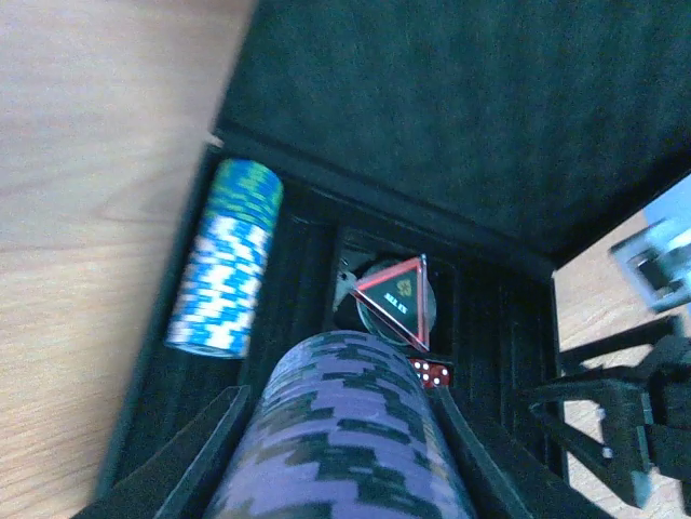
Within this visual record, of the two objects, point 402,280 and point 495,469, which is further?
point 402,280

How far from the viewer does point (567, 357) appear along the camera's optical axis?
1.002 ft

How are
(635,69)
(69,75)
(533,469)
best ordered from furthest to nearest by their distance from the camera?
(69,75)
(635,69)
(533,469)

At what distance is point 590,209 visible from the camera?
305 millimetres

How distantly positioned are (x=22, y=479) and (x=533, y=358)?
0.34 m

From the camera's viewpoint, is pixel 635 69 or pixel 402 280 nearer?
pixel 635 69

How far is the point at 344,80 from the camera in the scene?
8.86 inches

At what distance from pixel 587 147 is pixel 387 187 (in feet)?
0.41

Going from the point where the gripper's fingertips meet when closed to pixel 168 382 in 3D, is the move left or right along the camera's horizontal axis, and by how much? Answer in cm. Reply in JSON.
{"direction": "left", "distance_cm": 9.0}

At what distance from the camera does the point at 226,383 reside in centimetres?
23.3

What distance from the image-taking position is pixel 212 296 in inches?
8.20

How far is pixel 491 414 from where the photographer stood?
31.0 cm

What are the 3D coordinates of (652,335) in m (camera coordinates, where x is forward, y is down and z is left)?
(0.262, 0.046, -0.195)

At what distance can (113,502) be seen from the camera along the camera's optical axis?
0.06 metres

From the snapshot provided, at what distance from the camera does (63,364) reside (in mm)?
208

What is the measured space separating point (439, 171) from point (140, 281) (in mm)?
195

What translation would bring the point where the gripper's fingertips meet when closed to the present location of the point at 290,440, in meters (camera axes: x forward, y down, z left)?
(-0.029, -0.006, 0.009)

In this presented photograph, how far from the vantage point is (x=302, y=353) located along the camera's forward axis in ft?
0.32

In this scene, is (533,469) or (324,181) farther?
(324,181)

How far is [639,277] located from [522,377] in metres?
0.14

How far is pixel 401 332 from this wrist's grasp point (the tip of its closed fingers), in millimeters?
192

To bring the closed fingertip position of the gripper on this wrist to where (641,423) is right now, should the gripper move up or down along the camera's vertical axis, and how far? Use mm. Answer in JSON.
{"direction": "down", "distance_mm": 42}

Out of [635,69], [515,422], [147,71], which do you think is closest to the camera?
[635,69]

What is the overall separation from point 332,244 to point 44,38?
214mm

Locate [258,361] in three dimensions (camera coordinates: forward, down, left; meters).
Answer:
(0.242, 0.057, 0.047)

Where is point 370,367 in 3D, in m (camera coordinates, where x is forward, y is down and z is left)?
(0.087, 0.022, -0.006)

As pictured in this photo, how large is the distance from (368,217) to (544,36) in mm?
138
